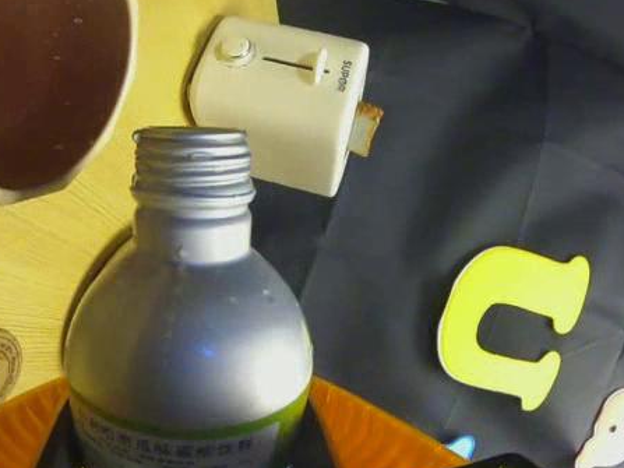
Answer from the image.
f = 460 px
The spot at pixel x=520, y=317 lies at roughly 76.8 cm from the camera.
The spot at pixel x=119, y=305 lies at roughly 9.2 cm from the camera.
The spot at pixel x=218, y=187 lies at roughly 9.2 cm from the camera.
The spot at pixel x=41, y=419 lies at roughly 9.9 cm from the camera.
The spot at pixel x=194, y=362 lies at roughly 8.9 cm from the camera.
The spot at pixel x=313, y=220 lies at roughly 77.0 cm from the camera.
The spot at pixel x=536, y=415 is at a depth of 73.7 cm.
